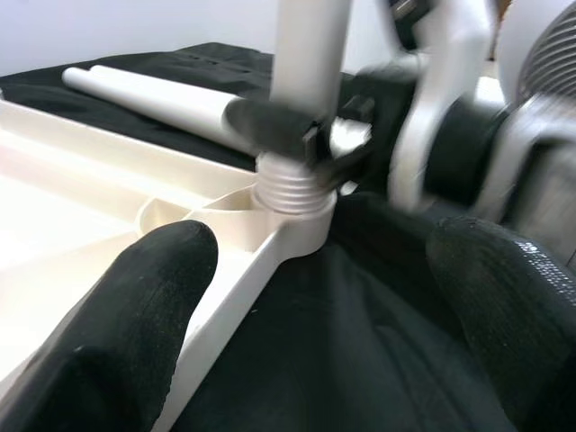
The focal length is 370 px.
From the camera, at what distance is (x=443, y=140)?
0.144 meters

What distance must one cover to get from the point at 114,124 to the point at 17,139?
0.073m

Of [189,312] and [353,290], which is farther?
[353,290]

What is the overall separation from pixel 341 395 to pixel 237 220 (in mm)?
97

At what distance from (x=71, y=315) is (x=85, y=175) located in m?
0.185

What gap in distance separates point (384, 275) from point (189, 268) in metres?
0.151

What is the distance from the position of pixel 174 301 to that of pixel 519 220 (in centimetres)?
13.0

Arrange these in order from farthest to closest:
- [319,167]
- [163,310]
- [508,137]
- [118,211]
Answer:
[118,211]
[319,167]
[508,137]
[163,310]

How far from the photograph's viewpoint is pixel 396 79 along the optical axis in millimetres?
160

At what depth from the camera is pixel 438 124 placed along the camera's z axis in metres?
0.144

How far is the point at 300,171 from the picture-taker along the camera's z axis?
0.575 ft

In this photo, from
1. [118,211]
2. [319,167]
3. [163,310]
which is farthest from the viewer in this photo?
[118,211]

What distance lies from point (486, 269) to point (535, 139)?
8.0 cm

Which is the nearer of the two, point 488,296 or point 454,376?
point 488,296

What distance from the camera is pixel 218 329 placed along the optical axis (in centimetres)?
14.4

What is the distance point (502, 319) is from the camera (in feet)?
0.226

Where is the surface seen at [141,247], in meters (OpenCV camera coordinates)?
(-0.033, 0.007, 0.077)

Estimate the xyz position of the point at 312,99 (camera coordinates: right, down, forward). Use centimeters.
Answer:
(0.8, -5.3, 16.5)

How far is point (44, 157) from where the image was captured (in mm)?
234

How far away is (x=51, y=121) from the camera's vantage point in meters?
0.243

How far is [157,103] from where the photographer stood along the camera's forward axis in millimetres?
320

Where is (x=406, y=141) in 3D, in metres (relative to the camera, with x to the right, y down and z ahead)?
(0.046, -0.030, 0.150)

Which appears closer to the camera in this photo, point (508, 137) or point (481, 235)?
point (481, 235)
